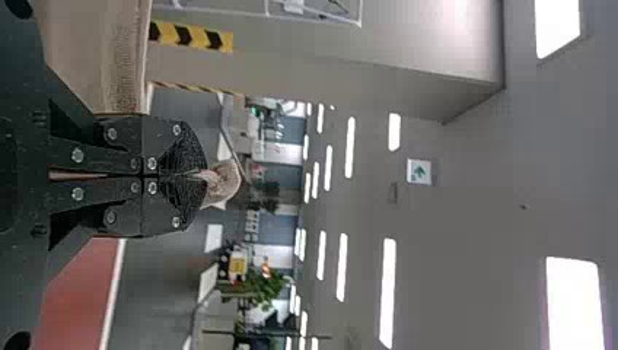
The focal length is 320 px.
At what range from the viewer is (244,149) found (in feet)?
27.525

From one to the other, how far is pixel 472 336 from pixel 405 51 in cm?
209.9

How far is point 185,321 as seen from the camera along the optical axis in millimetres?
5263

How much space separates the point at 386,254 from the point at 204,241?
3.675 m

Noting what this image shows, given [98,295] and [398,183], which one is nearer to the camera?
[98,295]

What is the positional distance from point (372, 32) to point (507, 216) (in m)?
1.528

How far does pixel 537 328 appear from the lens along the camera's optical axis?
1.782 m

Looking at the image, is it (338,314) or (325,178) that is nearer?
(338,314)

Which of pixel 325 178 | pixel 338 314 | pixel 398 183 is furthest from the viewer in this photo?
pixel 325 178

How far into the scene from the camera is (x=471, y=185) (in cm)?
250.6

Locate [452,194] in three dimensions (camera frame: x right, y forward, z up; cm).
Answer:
(121.1, 275.4, -18.4)

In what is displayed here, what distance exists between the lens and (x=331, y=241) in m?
7.554

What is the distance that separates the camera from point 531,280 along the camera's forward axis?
1850mm

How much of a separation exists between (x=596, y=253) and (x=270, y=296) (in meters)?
7.973

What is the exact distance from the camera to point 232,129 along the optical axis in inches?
267.85

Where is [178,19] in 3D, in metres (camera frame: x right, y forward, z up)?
(-0.844, 1.959, 0.961)

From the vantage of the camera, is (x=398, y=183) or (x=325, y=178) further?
(x=325, y=178)

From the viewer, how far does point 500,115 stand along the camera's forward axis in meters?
2.245

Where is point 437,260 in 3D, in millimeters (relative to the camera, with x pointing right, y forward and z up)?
(1132, 2874, -790)

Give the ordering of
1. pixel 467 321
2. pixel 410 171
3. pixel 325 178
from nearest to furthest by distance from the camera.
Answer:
1. pixel 467 321
2. pixel 410 171
3. pixel 325 178

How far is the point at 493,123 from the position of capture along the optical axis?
2319 millimetres

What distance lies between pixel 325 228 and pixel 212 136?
4059 millimetres

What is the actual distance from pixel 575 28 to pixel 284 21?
5.467ft
